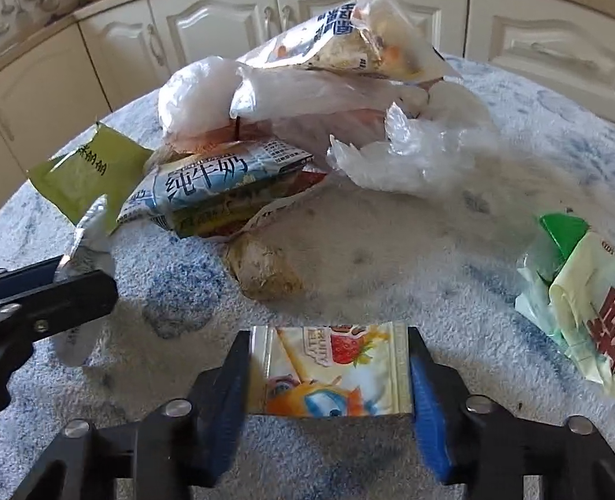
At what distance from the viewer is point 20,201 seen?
0.752 feet

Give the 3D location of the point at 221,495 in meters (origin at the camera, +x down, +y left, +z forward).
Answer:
(0.083, 0.030, 0.098)

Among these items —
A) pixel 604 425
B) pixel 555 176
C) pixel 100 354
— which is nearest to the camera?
pixel 604 425

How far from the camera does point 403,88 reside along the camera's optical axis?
151 mm

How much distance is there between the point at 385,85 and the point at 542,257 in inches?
4.00

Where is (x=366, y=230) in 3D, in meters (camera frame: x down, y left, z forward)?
(-0.009, -0.027, 0.164)

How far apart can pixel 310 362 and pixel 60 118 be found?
133.6 centimetres

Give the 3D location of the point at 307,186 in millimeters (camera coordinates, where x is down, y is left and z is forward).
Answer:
(-26, 0, 148)

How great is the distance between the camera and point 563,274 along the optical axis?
107mm

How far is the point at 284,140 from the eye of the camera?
146 millimetres

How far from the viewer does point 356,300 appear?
0.461ft

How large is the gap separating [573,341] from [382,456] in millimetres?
78

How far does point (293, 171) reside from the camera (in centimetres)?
14.2

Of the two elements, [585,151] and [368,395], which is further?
[585,151]

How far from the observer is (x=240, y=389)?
0.092 m

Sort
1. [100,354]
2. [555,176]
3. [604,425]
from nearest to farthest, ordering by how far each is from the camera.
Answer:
[604,425] < [100,354] < [555,176]

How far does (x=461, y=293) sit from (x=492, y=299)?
0.014 meters

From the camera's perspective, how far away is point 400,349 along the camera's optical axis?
0.336 ft

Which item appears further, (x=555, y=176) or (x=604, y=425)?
(x=555, y=176)

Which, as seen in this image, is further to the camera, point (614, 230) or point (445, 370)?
point (614, 230)

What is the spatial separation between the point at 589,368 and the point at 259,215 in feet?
0.475

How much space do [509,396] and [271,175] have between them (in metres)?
0.123

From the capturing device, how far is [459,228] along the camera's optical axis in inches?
6.21
